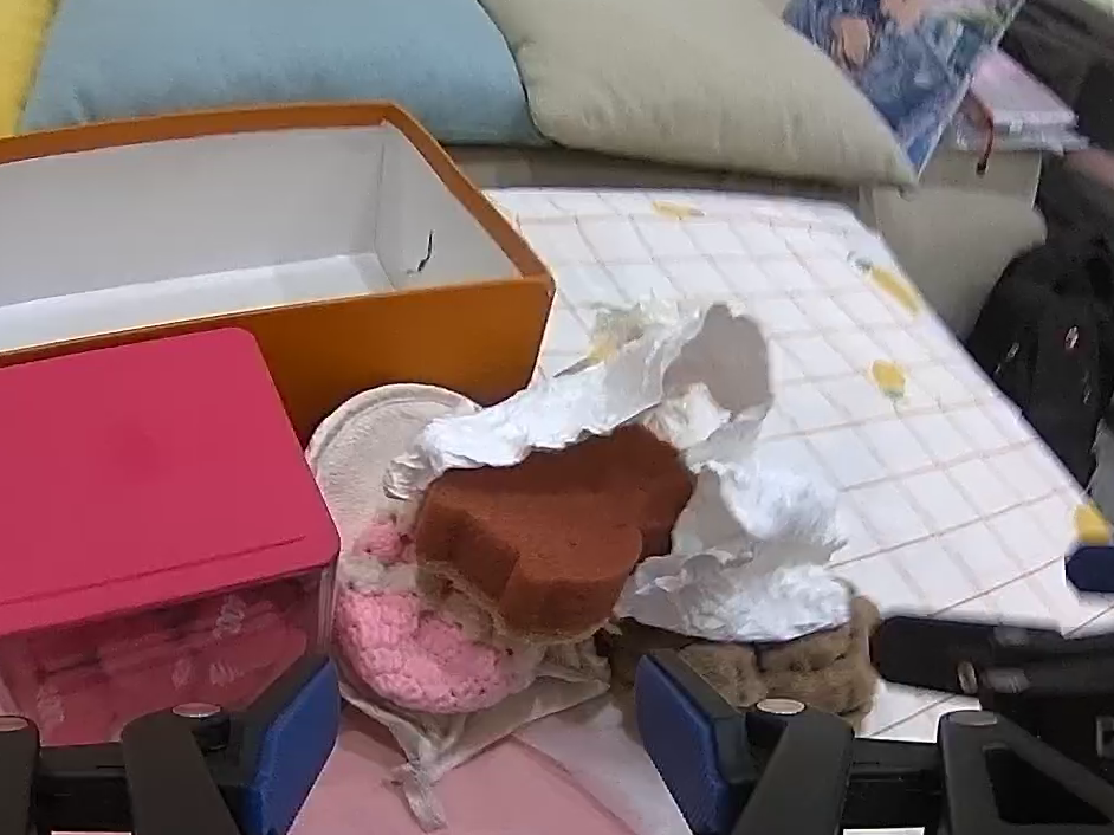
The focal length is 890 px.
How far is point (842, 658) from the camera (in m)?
0.340
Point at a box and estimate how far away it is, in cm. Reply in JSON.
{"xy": [328, 228], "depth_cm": 53.6}
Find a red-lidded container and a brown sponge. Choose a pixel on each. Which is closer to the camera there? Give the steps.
Red-lidded container: at (143, 538), depth ~ 24.0 cm
Brown sponge: at (544, 538), depth ~ 27.2 cm
Comparison: 24.0 < 27.2
Answer: red-lidded container
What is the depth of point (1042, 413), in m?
0.911
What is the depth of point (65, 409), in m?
0.268
